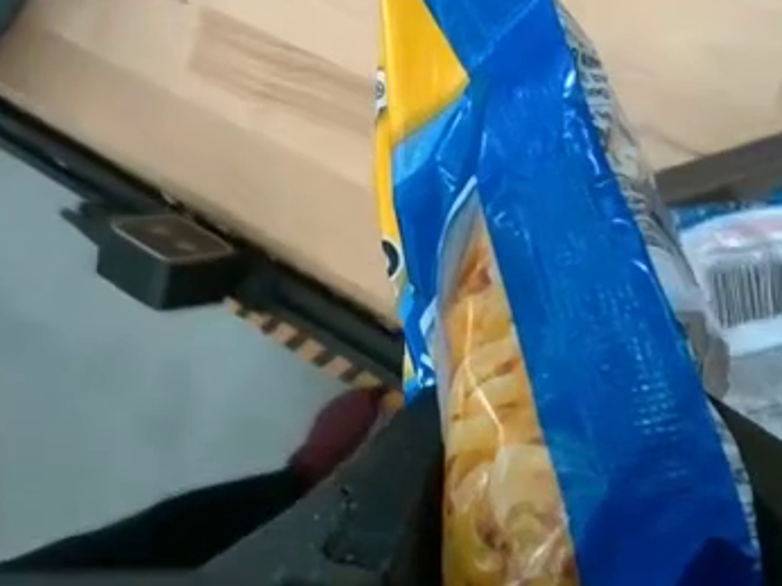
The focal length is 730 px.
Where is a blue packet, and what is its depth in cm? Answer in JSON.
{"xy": [600, 548], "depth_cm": 6.6}
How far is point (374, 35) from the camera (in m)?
0.331
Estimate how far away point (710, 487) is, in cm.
6.5
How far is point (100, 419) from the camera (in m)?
1.519
